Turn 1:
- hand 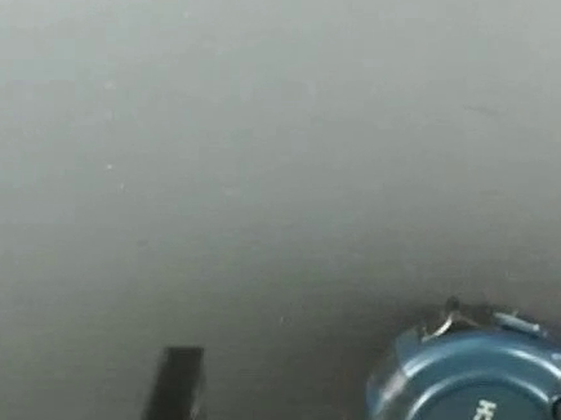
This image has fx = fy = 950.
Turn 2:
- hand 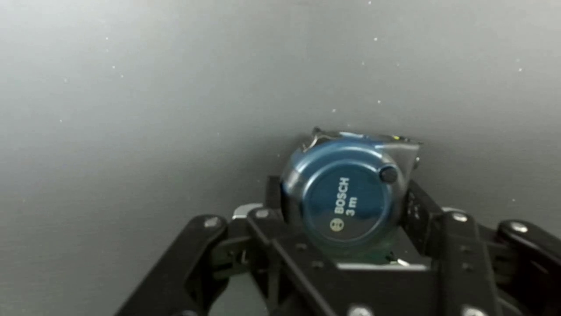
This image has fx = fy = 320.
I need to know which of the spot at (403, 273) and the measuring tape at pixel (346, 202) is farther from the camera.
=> measuring tape at pixel (346, 202)
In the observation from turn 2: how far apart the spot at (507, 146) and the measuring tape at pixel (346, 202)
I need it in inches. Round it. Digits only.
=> 4
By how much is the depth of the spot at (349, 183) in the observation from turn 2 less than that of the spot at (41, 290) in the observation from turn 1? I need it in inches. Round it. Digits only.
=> 5
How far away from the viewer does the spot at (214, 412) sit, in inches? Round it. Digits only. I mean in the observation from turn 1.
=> 11
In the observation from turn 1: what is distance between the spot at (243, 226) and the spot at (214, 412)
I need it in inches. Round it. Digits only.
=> 2
